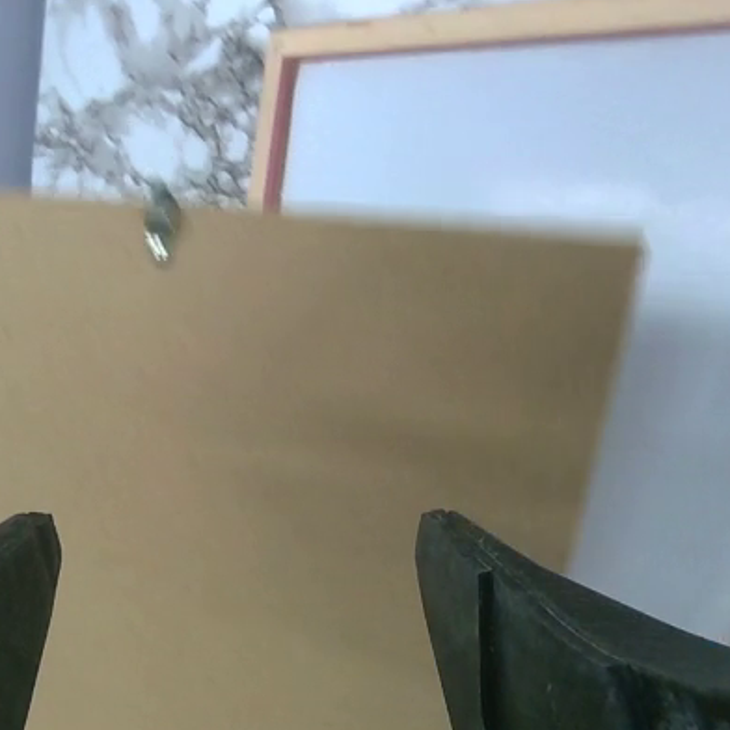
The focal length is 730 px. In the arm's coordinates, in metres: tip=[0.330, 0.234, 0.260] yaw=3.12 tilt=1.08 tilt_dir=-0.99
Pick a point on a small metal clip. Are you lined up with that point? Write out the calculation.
Small metal clip: pixel (161, 220)
Spot straight below the gripper: (445, 487)
Gap right in the picture ≈ -0.054 m
Gap up in the picture ≈ 0.074 m
Picture right, in the arm's axes = (cos(yaw), sin(yaw)) = (cos(3.12), sin(3.12)) = (-1.000, 0.022)
Picture up, in the arm's axes = (-sin(yaw), cos(yaw)) = (-0.022, -1.000)
Move = gap right × picture right + gap up × picture up = -0.054 × (-1.000, 0.022) + 0.074 × (-0.022, -1.000) = (0.052, -0.075) m
New position = tip + move = (0.330, 0.234) + (0.052, -0.075) = (0.382, 0.159) m
Length of the move = √(0.052² + (-0.075)²) = 0.091 m
Lined up (within 0.02 m)? 0.091 ≥ 0.02, so no
